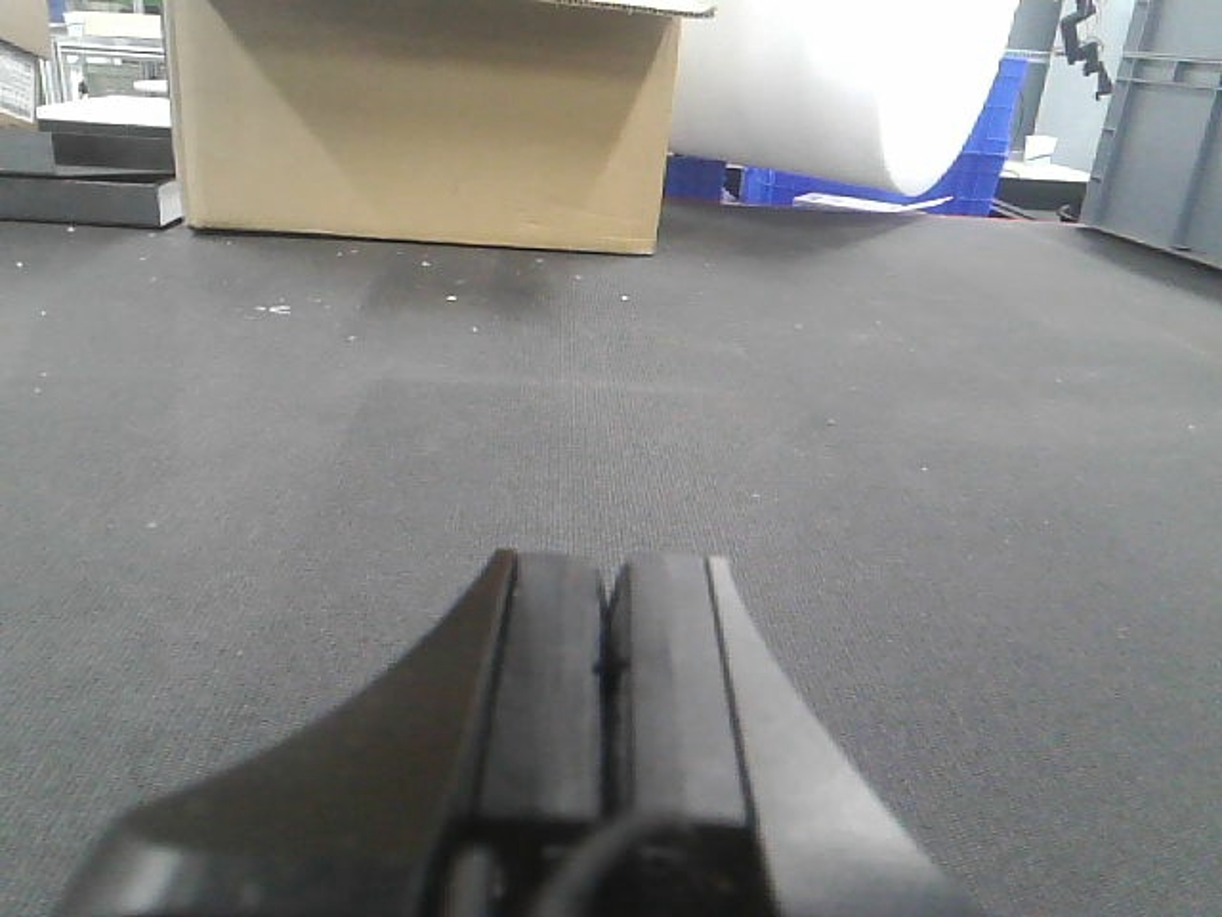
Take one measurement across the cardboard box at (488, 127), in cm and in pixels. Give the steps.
Real size ≈ 44.3 cm
Opposite edges: (174, 127), (669, 127)
Size in the image = 669 − 174 = 495 px
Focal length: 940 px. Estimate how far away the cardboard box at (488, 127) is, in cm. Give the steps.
Distance from the camera = focal length × real size / size in the image = 940 × 44.3 / 495 = 84.1 cm
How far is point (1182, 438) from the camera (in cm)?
59.2
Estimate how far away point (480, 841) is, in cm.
7.0
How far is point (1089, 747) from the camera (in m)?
0.317
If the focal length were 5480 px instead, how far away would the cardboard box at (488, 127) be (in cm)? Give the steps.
Distance from the camera = focal length × real size / size in the image = 5480 × 44.3 / 495 = 490.4 cm
